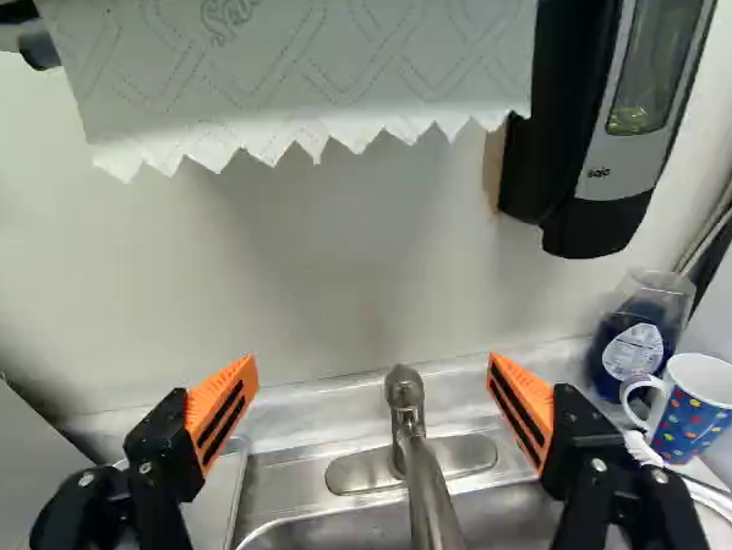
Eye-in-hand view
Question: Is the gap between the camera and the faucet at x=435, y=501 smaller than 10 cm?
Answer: no

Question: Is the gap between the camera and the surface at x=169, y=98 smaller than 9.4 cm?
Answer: no

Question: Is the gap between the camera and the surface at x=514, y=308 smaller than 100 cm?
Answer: yes

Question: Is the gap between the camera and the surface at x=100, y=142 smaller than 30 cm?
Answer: yes

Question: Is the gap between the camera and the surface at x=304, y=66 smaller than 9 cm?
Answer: no

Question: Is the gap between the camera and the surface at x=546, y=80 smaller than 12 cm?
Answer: no

